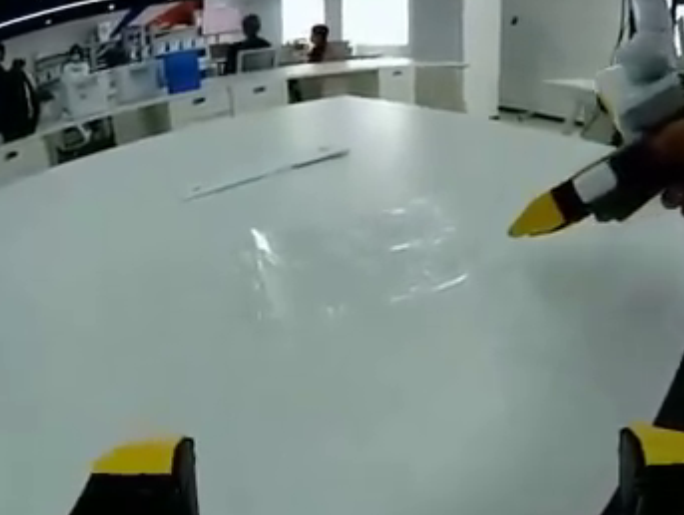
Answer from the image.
Point [409, 380] and point [537, 98]: which is further from the camera?
=> point [537, 98]
Give me the range from the camera to point [328, 402]. In feet, please. Leave out the unit.
=> 0.8
Work out how far point [551, 34] is from point [505, 66]. In feet, please. Leave out the unit.
=> 2.5
Which is the closer of the two, point [505, 66] or point [553, 38]?
=> point [553, 38]
Find the distance between point [551, 34] and the camera. In feet, please. Leave out the unit.
=> 13.0
what is distance between point [409, 380] and point [553, 38]
In feet, please. Leave out the unit.
=> 16.7
